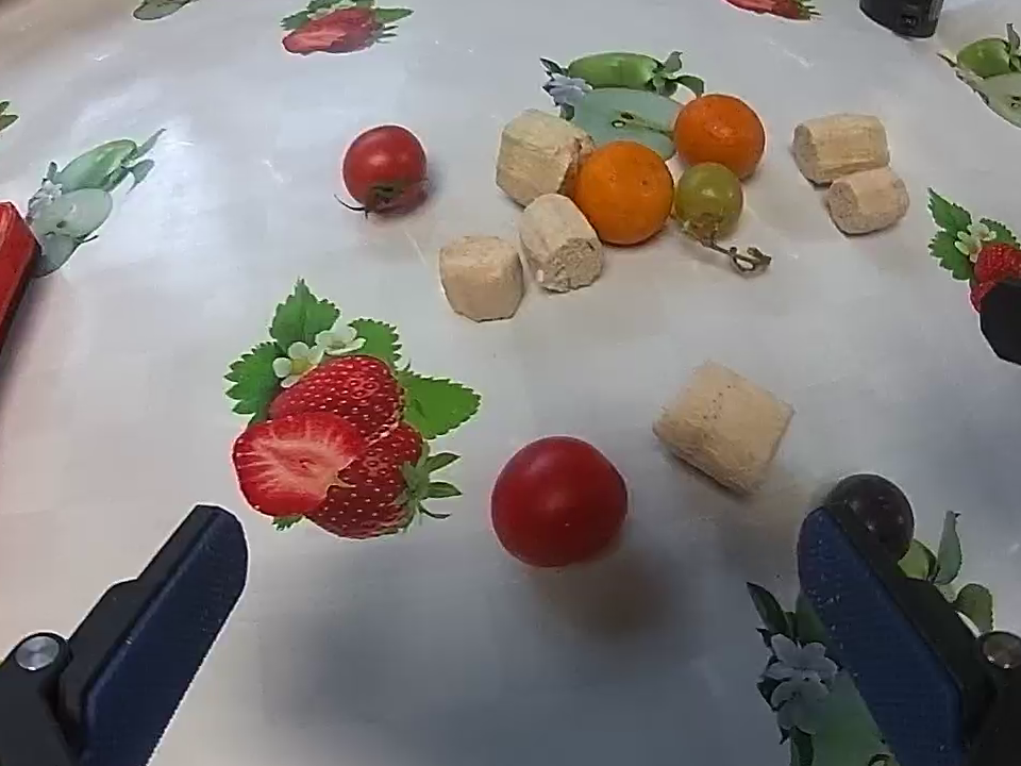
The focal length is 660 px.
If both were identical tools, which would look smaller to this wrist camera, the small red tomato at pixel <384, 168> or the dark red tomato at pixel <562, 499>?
the small red tomato

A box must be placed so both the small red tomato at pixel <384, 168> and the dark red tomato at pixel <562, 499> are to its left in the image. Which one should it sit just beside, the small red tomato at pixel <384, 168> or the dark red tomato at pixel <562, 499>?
the dark red tomato

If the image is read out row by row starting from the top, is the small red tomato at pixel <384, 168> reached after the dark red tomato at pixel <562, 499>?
no

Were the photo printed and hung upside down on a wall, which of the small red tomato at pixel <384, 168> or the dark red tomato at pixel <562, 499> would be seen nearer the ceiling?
the dark red tomato

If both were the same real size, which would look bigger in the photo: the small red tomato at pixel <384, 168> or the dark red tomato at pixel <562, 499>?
the dark red tomato

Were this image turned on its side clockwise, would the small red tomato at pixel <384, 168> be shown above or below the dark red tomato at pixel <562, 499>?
above

